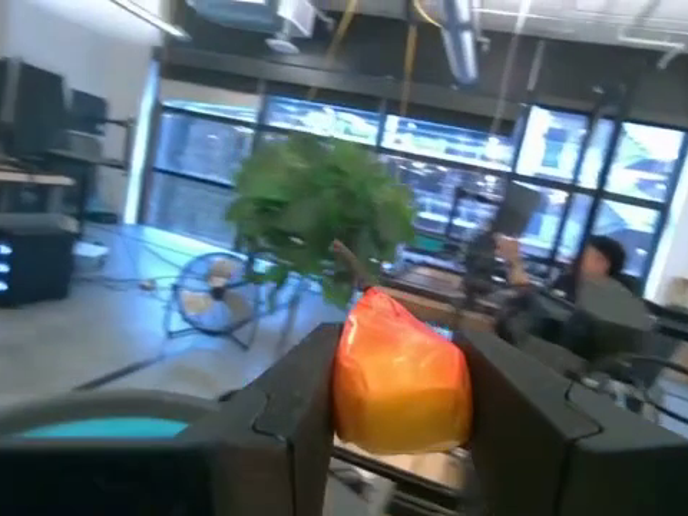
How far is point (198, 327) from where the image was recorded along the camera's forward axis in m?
3.07

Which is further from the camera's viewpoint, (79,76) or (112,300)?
(79,76)

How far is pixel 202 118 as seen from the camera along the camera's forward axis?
507.8 cm

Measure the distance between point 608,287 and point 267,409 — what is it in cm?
44.0

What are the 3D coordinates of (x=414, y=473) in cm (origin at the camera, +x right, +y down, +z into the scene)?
(9.7, 29.5, 62.6)

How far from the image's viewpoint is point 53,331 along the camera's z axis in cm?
278.4

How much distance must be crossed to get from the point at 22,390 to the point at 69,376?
8.84 inches

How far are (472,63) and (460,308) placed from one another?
292.1 centimetres

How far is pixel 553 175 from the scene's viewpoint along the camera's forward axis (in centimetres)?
384.4

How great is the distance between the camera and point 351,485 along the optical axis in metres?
0.38

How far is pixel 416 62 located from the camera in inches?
168.31

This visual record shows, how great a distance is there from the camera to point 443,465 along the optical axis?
0.68m

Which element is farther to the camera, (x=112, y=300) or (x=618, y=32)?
(x=618, y=32)

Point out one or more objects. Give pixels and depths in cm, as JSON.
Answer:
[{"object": "small orange fruit", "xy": [400, 367], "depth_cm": 8.3}]

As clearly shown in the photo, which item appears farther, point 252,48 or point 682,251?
point 252,48

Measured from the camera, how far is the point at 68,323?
2.93 m

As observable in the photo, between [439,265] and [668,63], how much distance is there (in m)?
3.18

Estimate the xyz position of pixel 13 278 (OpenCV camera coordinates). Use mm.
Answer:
(-2085, 132, 2981)
